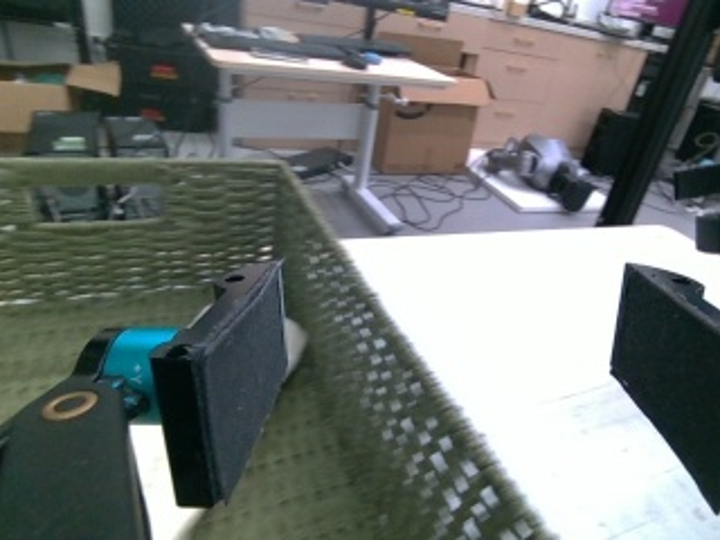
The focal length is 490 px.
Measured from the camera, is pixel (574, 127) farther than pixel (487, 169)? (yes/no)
yes

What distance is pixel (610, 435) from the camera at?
0.35 m

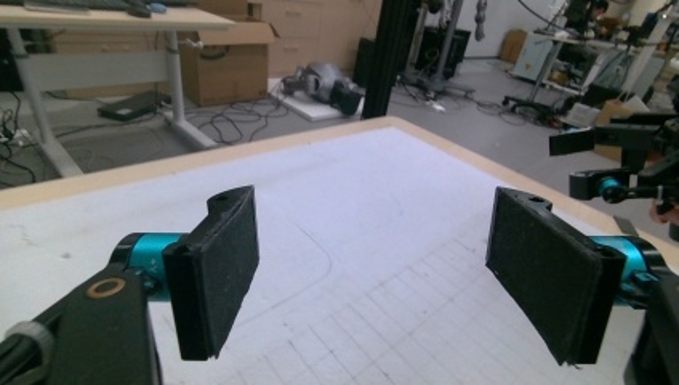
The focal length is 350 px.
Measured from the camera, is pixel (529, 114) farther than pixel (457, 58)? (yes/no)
no

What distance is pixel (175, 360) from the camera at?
0.22 m

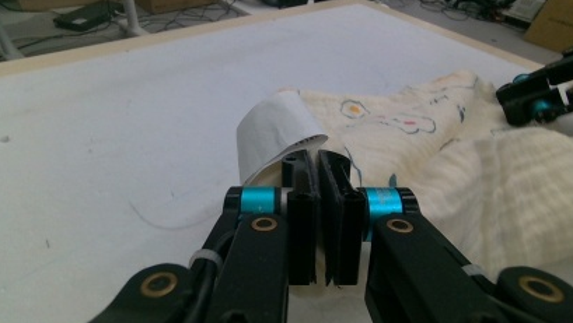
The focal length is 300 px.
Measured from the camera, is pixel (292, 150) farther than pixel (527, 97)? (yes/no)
no

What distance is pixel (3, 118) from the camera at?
0.22 m

